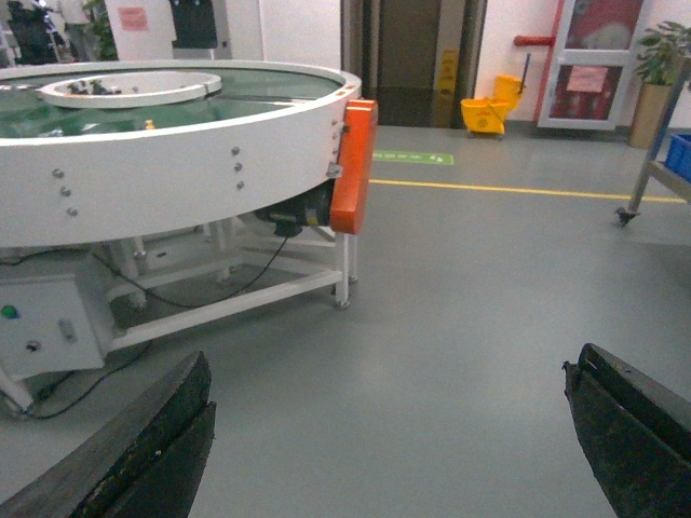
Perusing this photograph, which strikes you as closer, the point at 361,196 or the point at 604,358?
the point at 604,358

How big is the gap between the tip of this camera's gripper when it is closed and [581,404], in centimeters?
4.6

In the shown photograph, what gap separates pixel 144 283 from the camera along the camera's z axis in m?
1.670

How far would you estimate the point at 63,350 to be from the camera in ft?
3.967

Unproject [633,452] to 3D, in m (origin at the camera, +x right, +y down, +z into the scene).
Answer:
(0.050, 0.033, 0.078)

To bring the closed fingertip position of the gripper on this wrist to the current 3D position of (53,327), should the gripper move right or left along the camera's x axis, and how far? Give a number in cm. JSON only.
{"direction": "left", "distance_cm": 82.0}

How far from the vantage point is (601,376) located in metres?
0.092

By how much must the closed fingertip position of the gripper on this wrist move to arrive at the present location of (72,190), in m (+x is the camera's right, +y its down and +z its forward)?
(-0.616, -0.192, 0.835)

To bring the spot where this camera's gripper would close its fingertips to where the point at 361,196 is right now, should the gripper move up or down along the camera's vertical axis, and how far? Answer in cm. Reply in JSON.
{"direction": "up", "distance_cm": 25.8}

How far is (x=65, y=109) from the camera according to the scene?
4.439 ft

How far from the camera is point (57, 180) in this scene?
3.016ft

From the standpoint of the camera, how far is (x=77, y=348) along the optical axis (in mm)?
1216

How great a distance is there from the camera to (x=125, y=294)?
160.9 cm

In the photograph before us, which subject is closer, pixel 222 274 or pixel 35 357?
pixel 35 357

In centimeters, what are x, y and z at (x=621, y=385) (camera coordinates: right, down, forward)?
(5.2, 2.3, 8.5)

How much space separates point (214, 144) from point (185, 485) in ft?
3.425

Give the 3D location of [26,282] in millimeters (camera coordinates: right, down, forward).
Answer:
(-827, 33, 1093)

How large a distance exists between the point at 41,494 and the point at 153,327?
4.809 ft

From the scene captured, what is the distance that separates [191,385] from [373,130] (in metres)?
1.405

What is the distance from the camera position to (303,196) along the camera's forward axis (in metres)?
1.410

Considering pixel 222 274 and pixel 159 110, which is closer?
pixel 159 110

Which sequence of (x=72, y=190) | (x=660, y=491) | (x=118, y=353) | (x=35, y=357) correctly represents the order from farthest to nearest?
1. (x=118, y=353)
2. (x=35, y=357)
3. (x=72, y=190)
4. (x=660, y=491)

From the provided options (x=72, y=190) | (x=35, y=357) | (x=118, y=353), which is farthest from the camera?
(x=118, y=353)

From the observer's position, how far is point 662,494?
7.3cm

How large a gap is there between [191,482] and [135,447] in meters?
0.024

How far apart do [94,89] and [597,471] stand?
205.4 centimetres

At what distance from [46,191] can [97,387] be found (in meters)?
0.761
